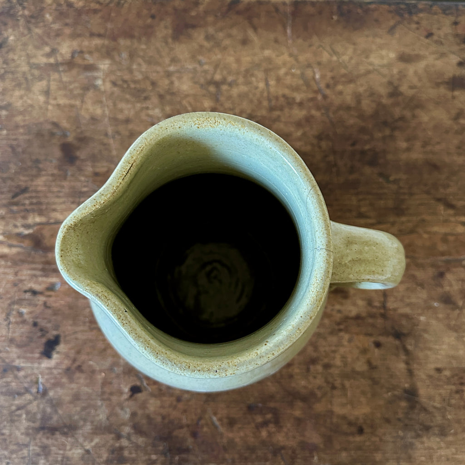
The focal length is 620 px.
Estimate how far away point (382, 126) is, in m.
0.409
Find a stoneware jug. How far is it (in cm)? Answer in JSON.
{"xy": [243, 162], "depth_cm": 29.9}
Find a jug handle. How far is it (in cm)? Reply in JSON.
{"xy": [365, 257], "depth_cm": 28.8}
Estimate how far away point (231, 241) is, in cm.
38.9
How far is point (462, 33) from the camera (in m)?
0.418
